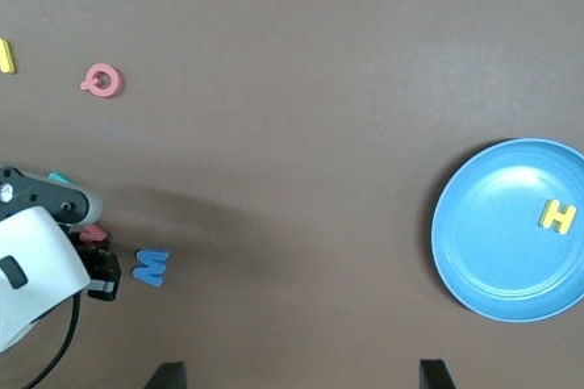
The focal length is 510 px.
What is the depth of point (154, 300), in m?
0.548
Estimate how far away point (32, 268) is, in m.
0.295
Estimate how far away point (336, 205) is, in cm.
54.1
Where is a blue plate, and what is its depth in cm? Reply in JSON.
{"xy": [505, 255], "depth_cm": 55.1}
